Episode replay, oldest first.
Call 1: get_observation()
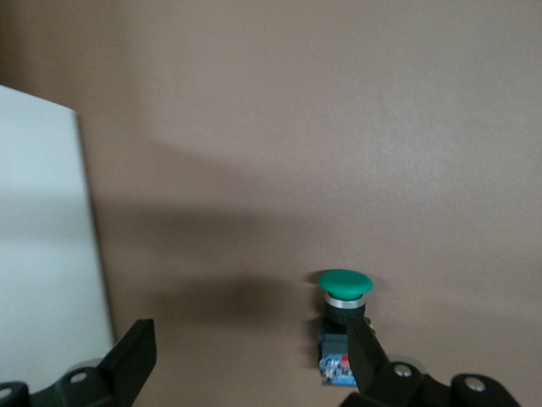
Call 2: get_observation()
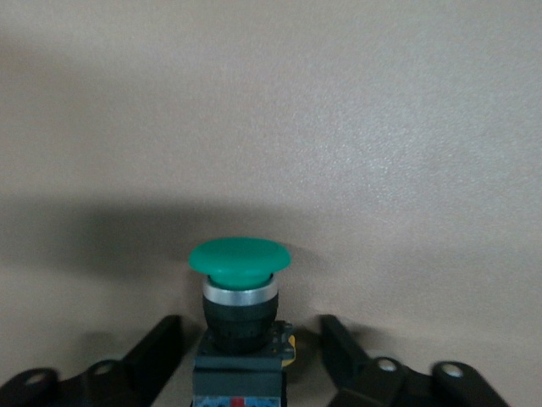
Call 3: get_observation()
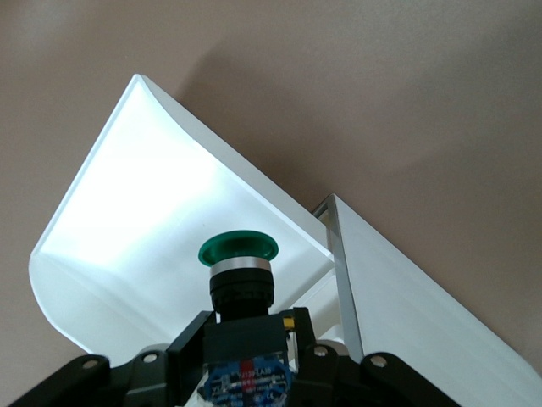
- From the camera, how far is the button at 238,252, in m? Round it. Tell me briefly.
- 0.16 m or so.
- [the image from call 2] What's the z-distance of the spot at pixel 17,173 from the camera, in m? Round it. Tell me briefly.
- Roughly 0.14 m.
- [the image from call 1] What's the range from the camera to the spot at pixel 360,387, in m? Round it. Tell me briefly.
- Roughly 0.12 m.
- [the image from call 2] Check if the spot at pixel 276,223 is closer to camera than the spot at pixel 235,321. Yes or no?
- no
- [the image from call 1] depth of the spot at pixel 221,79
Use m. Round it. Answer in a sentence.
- Its depth is about 0.25 m.
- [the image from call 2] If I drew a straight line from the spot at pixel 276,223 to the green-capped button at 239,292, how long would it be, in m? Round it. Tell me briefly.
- About 0.04 m apart.
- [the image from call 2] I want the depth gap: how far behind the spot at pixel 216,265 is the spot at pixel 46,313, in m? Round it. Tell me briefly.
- 0.03 m.
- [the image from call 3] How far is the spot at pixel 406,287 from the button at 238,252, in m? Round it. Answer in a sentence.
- It's about 0.20 m.
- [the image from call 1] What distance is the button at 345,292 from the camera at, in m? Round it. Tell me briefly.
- Around 0.23 m.
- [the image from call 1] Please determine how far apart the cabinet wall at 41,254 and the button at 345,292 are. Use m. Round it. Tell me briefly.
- About 0.21 m.
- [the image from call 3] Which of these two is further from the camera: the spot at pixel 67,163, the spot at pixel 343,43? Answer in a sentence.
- The more distant is the spot at pixel 67,163.
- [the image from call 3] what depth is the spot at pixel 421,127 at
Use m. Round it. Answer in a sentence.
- I'd estimate 0.35 m.
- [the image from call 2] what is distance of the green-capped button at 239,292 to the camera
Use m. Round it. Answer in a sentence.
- The green-capped button at 239,292 sits about 0.11 m away.
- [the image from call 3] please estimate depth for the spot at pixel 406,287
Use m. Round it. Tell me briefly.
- Estimated at 0.29 m.
